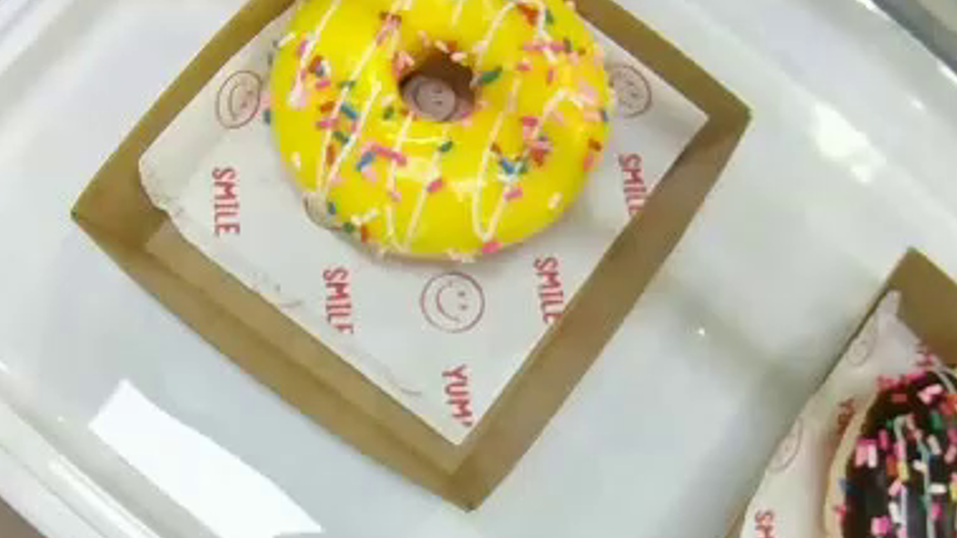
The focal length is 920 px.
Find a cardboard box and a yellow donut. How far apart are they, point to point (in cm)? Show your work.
Cardboard box: pixel (114, 208), depth ~ 22.8 cm
Yellow donut: pixel (417, 185), depth ~ 22.8 cm
Difference across the image ~ 8.1 cm
Depth difference = 22.8 - 22.8 = 0.0 cm
Straight-line distance = sqrt(difference across the image**2 + depth difference**2) = sqrt(8.1**2 + 0.0**2) = 8.1 cm
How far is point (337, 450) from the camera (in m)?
0.236
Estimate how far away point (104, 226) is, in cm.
22.7
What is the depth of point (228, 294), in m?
0.236
